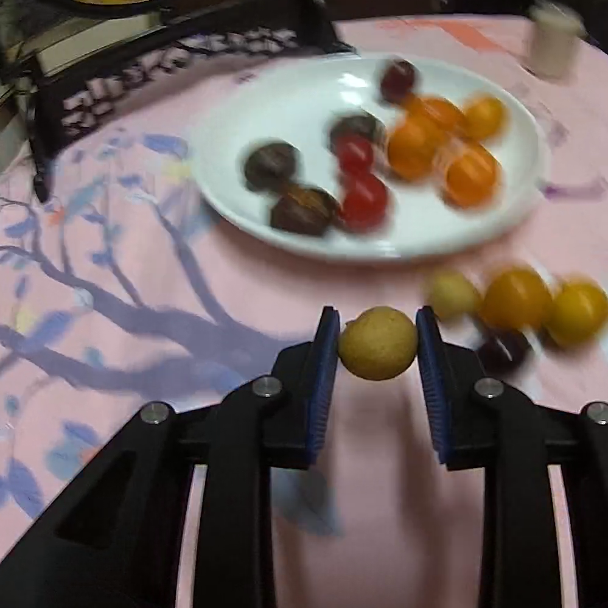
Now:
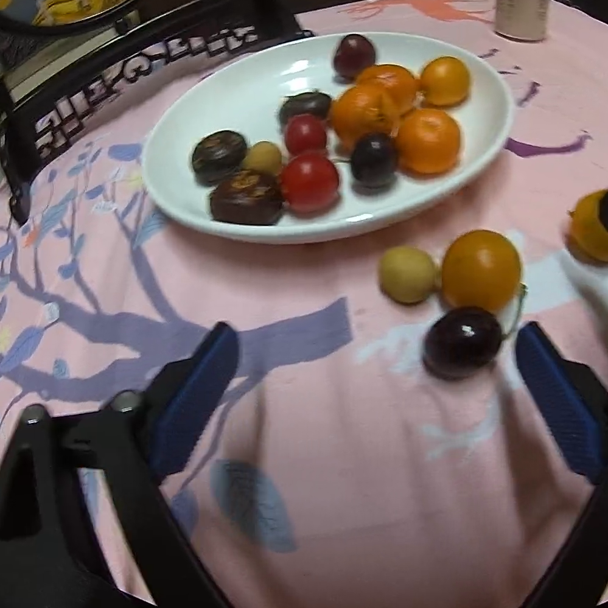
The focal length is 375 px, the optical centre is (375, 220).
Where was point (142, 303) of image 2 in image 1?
[190, 301]
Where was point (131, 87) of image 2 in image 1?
[167, 77]
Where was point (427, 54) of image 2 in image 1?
[468, 88]
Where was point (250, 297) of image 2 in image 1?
[302, 306]
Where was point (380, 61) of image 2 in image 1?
[426, 90]
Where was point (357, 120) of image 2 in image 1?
[410, 150]
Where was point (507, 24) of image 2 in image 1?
[537, 61]
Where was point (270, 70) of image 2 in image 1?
[316, 84]
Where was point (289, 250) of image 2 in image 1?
[340, 266]
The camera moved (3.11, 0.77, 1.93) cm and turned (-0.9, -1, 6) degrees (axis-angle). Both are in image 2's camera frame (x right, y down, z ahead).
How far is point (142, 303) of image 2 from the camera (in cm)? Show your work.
Same point in image 1: (190, 301)
Lens distortion: too large to triangulate
Depth ~ 17.3 cm
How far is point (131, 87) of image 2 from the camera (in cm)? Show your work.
Same point in image 1: (167, 77)
Lens distortion: too large to triangulate
Depth ~ 40.3 cm
